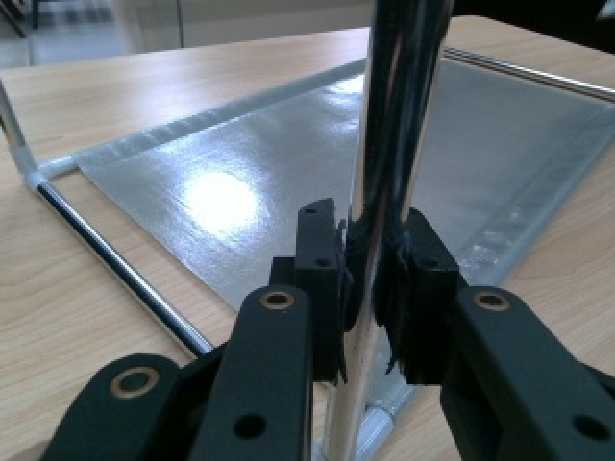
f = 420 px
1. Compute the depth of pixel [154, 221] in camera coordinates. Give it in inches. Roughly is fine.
10 inches.
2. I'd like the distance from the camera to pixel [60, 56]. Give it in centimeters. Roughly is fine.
253 centimeters.
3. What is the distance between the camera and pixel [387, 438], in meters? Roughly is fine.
0.15 meters.
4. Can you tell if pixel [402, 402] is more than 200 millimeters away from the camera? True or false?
False.
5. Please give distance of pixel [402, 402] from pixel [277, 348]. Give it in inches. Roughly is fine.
5 inches.
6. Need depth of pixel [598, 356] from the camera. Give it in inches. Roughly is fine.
7 inches.
